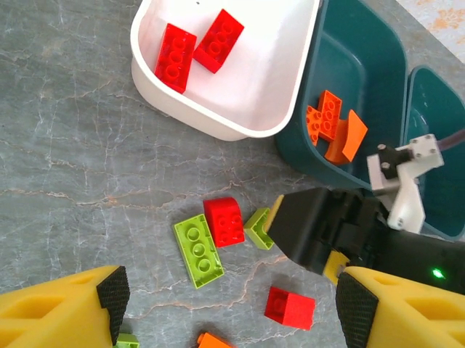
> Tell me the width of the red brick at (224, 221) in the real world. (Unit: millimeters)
35 mm.
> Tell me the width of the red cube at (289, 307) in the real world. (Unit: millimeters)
32 mm.
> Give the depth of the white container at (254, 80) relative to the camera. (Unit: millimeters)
346 mm.
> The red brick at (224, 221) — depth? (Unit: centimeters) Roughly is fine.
28 cm.
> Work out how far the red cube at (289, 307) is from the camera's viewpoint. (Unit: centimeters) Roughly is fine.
29 cm.
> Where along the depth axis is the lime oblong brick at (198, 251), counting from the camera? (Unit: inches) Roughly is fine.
11 in.
